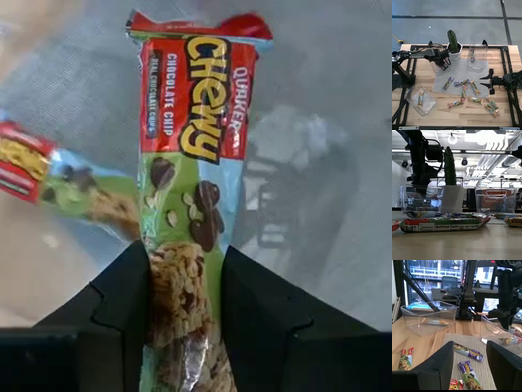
### From the chocolate-chip bar at pixel (190,164), how far is the spot at (218,146), in cm?
About 0.8 cm

### the spot at (31,116) vs the chocolate-chip bar at pixel (190,164), which is further away
The spot at (31,116)

### What's the distance from my viewpoint to the spot at (309,241), in cm?
About 18.7 cm

### ok so the spot at (291,125) and the spot at (218,146), which one is further away from the camera in this shot
The spot at (291,125)

### What depth would a depth sensor at the camera report for the spot at (316,139), in cm?
About 18.3 cm

